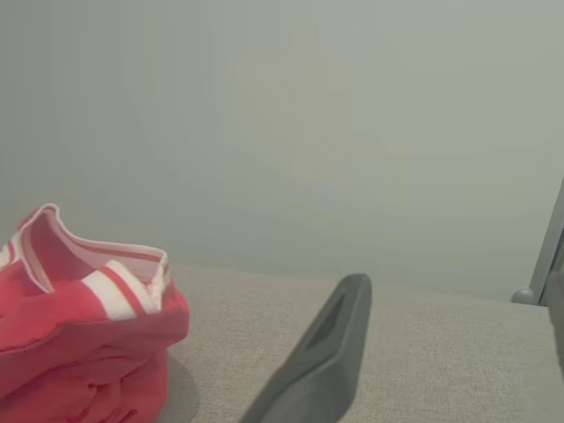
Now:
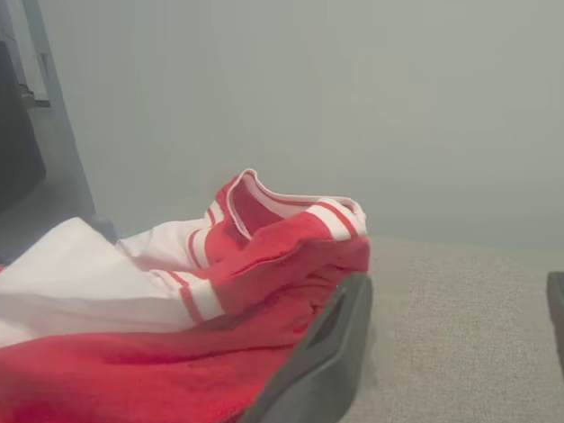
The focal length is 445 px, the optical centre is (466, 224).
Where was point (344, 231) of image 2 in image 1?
[126, 309]
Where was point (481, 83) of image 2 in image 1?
[373, 111]
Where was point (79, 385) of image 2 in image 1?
out of view
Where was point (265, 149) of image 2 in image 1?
[119, 158]
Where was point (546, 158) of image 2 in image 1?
[436, 193]
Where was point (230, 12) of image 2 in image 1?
[87, 0]
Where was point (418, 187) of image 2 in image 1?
[298, 213]
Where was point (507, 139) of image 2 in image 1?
[397, 171]
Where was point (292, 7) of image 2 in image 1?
[163, 5]
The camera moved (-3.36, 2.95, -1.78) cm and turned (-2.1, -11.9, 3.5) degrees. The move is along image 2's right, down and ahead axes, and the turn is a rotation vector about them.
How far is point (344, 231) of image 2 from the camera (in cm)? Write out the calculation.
In image 1: (126, 309)
Lens distortion: too large to triangulate
Estimated depth ≈ 20.6 cm
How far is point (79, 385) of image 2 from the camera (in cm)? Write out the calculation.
In image 1: out of view, so can't triangulate
Estimated depth ≈ 16.8 cm
